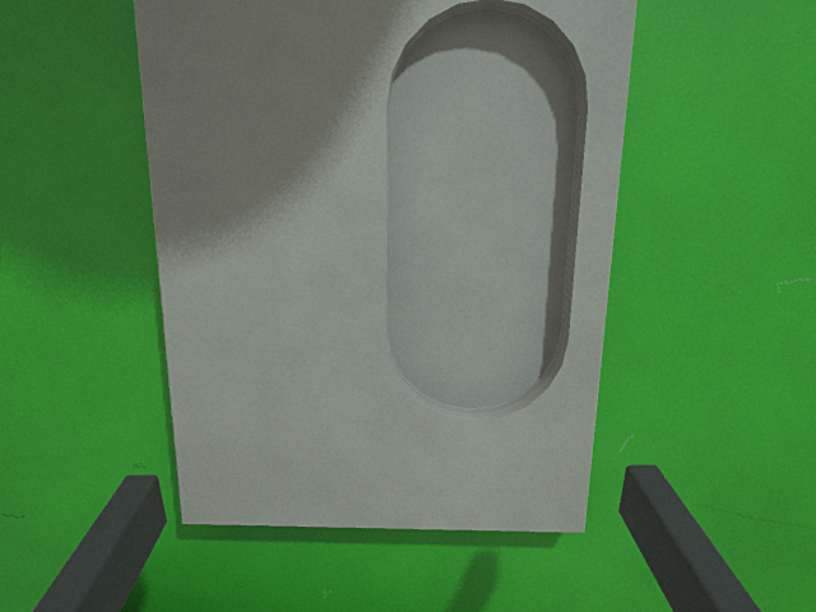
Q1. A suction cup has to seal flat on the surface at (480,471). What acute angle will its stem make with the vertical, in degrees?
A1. 0°

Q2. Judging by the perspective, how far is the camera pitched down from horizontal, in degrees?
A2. 77°

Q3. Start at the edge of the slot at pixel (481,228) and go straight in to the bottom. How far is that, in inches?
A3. 0.3 inches

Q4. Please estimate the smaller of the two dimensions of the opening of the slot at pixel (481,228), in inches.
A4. 1.6 inches

